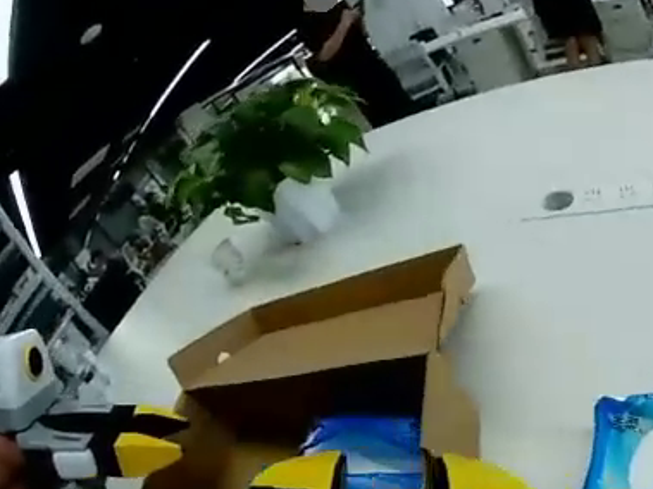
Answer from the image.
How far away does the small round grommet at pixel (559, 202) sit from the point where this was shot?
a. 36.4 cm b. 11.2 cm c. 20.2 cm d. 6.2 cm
a. 36.4 cm
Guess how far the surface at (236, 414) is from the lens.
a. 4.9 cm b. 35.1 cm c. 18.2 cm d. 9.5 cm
b. 35.1 cm
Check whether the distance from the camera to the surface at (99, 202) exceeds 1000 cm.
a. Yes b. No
b. No
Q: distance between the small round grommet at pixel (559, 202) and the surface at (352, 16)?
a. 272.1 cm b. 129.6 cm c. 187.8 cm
c. 187.8 cm
